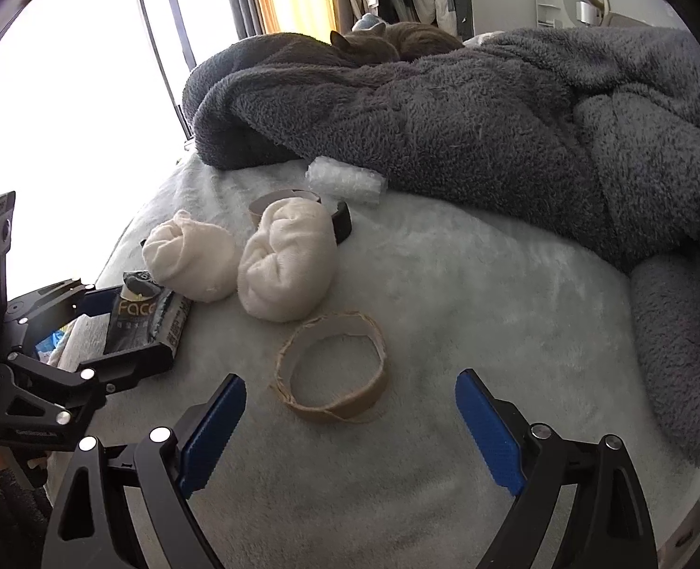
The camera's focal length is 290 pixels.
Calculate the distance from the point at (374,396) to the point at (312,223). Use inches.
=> 3.3 inches
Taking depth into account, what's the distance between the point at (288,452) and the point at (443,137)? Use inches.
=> 8.9 inches
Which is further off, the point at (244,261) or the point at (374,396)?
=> The point at (244,261)
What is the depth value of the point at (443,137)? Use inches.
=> 7.6 inches
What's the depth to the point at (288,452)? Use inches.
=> 4.2 inches
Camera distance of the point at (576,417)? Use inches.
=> 3.7 inches
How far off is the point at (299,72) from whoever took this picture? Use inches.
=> 9.3 inches
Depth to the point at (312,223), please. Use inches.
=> 5.3 inches
